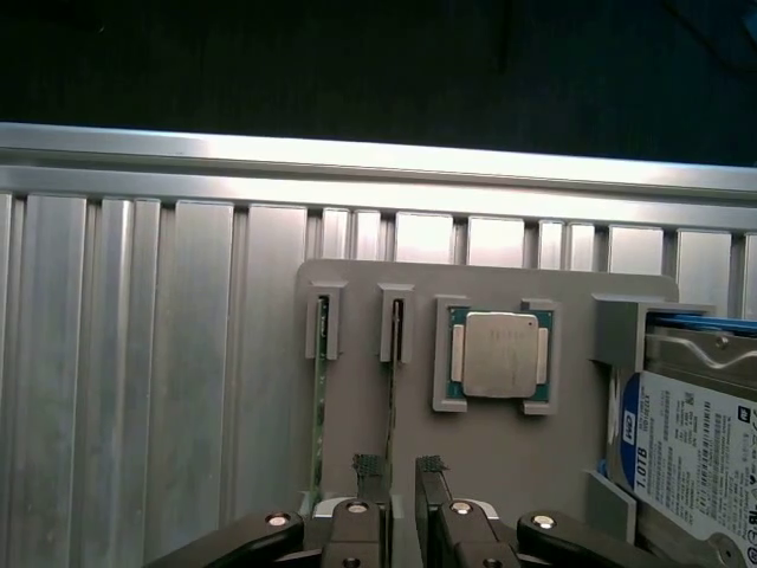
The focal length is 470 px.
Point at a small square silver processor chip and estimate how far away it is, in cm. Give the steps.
Location: (500, 357)
Opposite edges: (498, 398), (502, 313)
Span in the image = √((502 - 498)² + (398 - 313)²) = 85 px
Physical span ≈ 4.3 cm
Depth = focal length · physical span / span in the image = 470 · 4.3 / 85 = 23.8 cm
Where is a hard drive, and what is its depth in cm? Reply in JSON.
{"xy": [681, 450], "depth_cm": 18.9}
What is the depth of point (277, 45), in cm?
105.9
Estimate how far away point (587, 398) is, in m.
0.251
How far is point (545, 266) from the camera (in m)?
0.256
